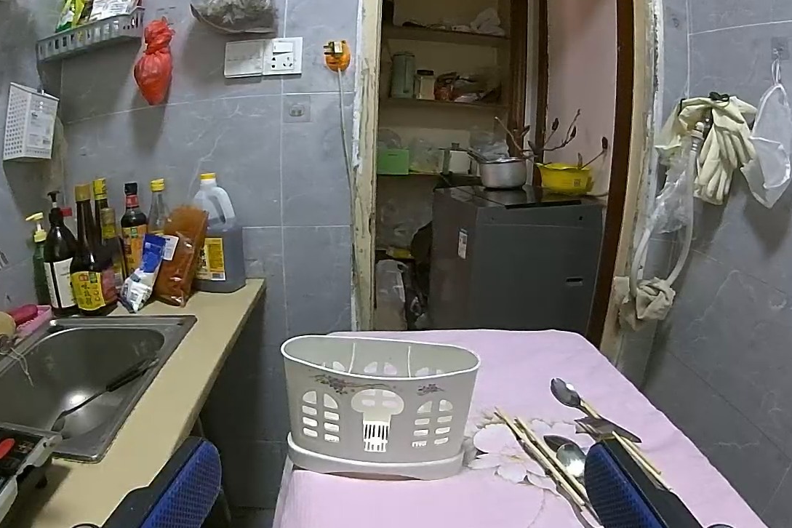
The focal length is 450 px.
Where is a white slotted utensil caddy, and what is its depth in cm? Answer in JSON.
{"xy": [372, 406], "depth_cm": 40.5}
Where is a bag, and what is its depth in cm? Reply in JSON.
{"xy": [153, 68], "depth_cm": 72.3}
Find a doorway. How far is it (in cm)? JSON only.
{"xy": [521, 98], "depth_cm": 202.1}
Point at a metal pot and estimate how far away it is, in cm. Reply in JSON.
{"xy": [497, 174], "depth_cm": 165.9}
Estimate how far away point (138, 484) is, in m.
0.383
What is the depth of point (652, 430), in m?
0.518
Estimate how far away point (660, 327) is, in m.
1.142
